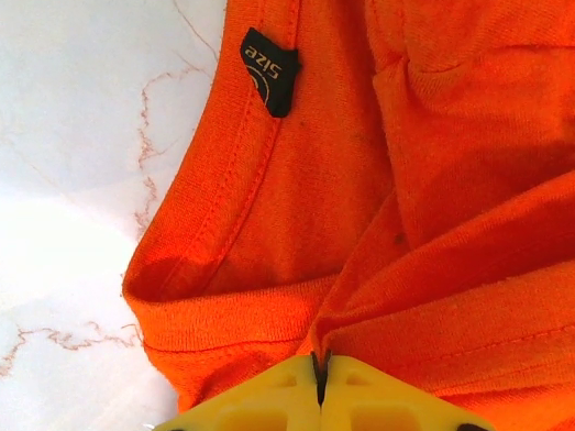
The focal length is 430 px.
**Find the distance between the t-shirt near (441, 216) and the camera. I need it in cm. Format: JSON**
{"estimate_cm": 11.6}

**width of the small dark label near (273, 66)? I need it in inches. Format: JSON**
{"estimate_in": 0.5}

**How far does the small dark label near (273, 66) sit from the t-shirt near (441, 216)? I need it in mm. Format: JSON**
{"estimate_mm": 61}

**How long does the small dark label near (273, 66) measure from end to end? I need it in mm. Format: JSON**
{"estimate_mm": 20}

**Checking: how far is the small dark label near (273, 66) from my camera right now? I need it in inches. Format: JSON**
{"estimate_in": 4.6}

